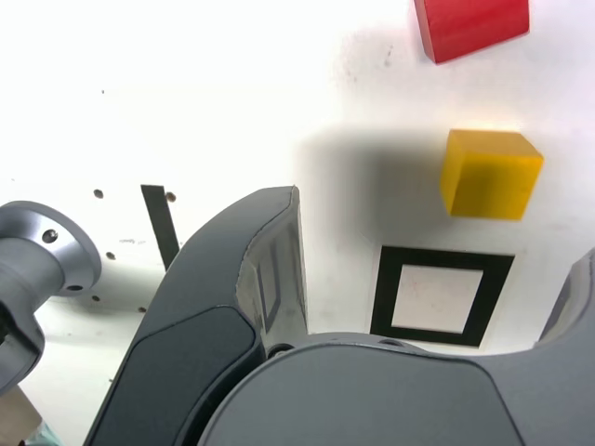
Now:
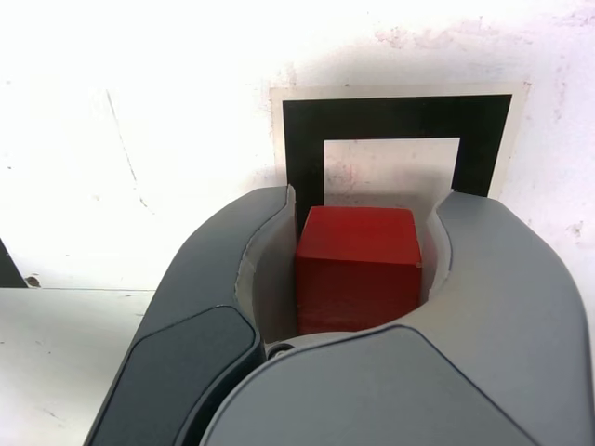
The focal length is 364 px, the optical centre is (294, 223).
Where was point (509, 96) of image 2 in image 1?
[513, 256]
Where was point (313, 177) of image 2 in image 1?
[393, 282]
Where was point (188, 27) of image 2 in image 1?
[335, 207]
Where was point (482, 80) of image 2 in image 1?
[499, 247]
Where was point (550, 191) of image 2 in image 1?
[536, 303]
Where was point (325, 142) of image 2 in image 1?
[403, 266]
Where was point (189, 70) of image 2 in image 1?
[331, 225]
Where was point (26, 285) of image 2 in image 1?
hidden
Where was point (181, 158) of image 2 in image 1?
[316, 265]
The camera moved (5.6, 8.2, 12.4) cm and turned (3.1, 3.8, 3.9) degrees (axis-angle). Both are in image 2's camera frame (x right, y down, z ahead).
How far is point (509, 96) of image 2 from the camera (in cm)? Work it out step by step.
In image 1: (513, 256)
Lens distortion: small
Corrected for the turn = (513, 256) rotated by (-3.1, -3.8, -3.9) degrees = (485, 261)
Parallax in y = 261 - 96 = 165 px
Pixels from centre = 261 - 223 = 38 px
Depth = (focal length * move down - pixels from centre * move ahead) / parallax = (364 * 8.2 - 38 * 12.4) / 165 = (2984.8 - 471.2) / 165 = 2513.6 / 165 = 15.2 cm
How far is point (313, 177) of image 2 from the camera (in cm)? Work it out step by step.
In image 1: (393, 282)
Lens distortion: small
Corrected for the turn = (393, 282) rotated by (-3.1, -3.8, -3.9) degrees = (373, 295)
Parallax in y = 295 - 177 = 118 px
Pixels from centre = 295 - 223 = 72 px
Depth = (focal length * move down - pixels from centre * move ahead) / parallax = (364 * 8.2 - 72 * 12.4) / 118 = (2984.8 - 892.8) / 118 = 2092 / 118 = 17.7 cm
